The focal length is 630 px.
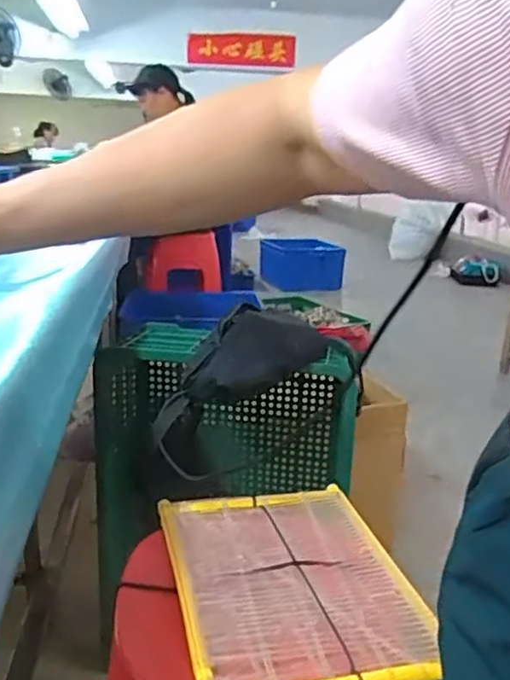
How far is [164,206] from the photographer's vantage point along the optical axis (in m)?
0.386

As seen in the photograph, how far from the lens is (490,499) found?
47.6 centimetres

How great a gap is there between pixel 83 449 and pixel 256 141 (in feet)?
2.957

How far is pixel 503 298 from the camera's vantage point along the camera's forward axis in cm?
277.7

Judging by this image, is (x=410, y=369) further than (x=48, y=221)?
Yes

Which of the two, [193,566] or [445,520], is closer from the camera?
[193,566]

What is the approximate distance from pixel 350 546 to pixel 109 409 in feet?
1.668

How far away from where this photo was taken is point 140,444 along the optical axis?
3.622 ft

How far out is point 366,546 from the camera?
2.368 ft

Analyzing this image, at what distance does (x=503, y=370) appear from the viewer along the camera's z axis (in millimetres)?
2693

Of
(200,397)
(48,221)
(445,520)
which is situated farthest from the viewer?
(445,520)

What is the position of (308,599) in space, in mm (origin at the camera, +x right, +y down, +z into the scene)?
(53, 259, 635)

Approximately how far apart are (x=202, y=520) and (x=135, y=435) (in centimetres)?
37.2

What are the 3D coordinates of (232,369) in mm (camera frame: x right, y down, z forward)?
(-31, 41, 873)

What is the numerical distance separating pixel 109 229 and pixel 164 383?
737 millimetres

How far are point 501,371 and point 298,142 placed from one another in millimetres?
2549

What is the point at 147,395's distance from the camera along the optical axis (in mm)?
1095

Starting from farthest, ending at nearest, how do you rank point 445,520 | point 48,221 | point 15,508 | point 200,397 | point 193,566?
point 445,520
point 200,397
point 193,566
point 15,508
point 48,221

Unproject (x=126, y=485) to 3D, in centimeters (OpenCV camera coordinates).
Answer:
(-22.6, 25.7, 111.0)

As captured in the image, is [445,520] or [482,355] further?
[482,355]

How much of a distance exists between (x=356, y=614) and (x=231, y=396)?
1.127 ft

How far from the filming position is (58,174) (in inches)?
14.41

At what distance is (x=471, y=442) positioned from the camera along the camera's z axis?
184.5 centimetres
